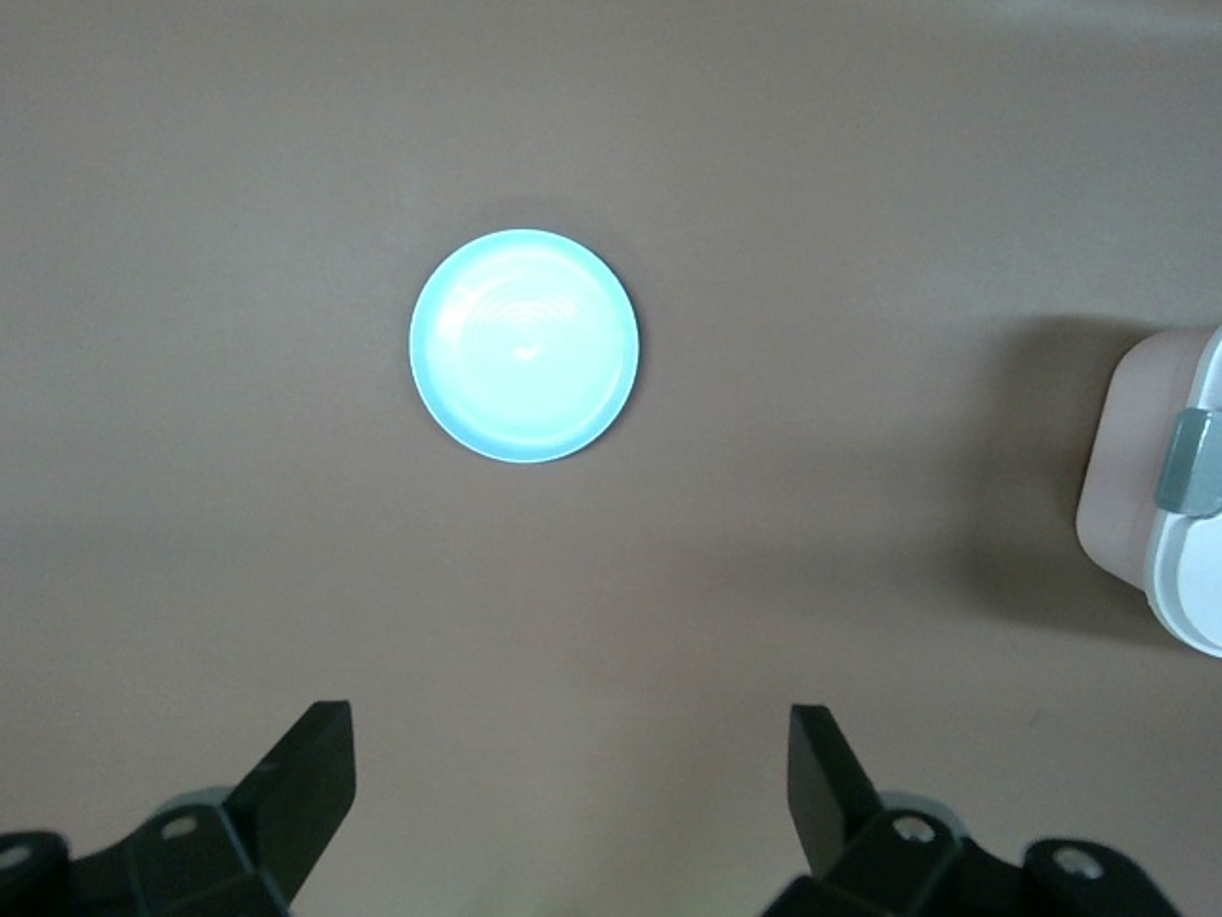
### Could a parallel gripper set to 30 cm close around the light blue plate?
yes

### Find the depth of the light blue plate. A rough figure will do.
60 cm

